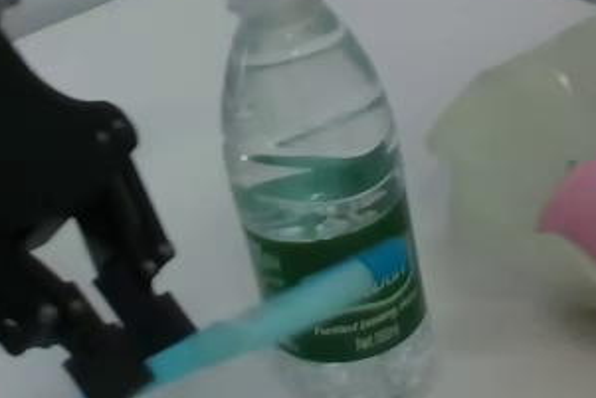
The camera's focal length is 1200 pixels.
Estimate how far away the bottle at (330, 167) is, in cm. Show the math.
Real span ≈ 5.8 cm
Edges: (230, 186), (400, 155)
Span in pixels = √((400 − 230)² + (186 − 155)²) = 173 px
Distance from the camera = focal length × real span / span in pixels = 1200 × 5.8 / 173 = 40.2 cm
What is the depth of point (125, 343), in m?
0.351
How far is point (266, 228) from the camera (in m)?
0.405
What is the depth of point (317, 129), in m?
0.385
